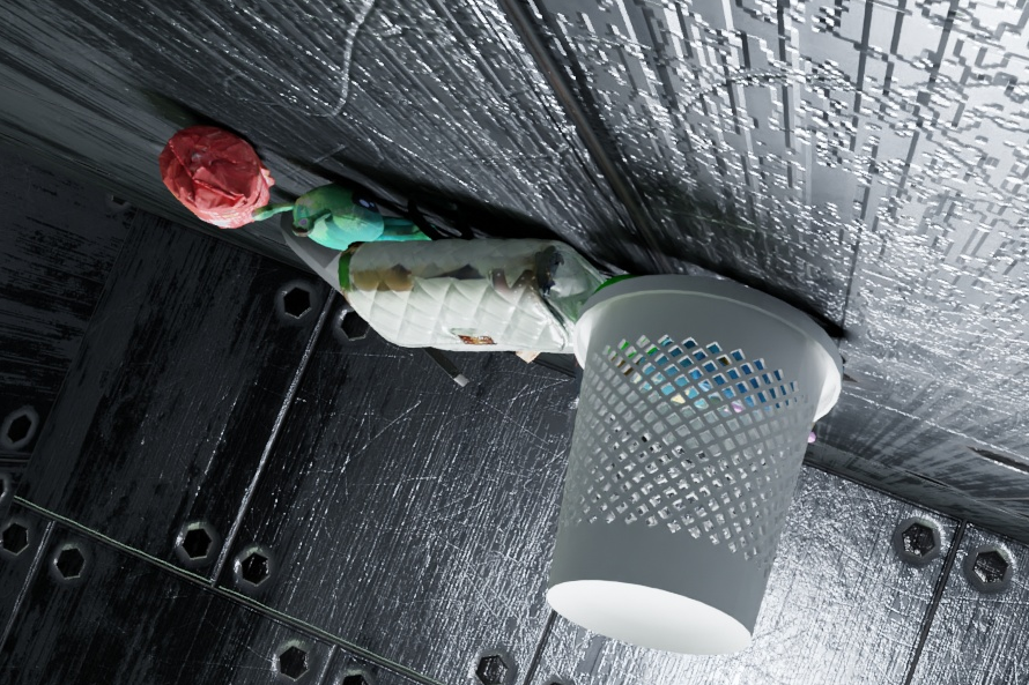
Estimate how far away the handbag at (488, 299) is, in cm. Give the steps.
Edges: (337, 282), (605, 282)
Real span ≈ 21.5 cm
Span in pixels = 605 - 337 = 268 px
Focal length ≈ 1060 px
Distance from the camera = focal length × real span / span in pixels = 1060 × 21.5 / 268 = 85.0 cm
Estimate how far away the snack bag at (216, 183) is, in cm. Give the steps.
Edges: (167, 141), (254, 219)
Real span ≈ 10.3 cm
Span in pixels = √((254 - 167)² + (219 - 141)²) = 117 px
Distance from the camera = focal length × real span / span in pixels = 1060 × 10.3 / 117 = 93.3 cm
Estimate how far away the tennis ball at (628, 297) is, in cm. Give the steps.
Edges: (582, 362), (675, 276)
Real span ≈ 9.7 cm
Span in pixels = √((675 - 582)² + (362 - 276)²) = 127 px
Distance from the camera = focal length × real span / span in pixels = 1060 × 9.7 / 127 = 81.0 cm
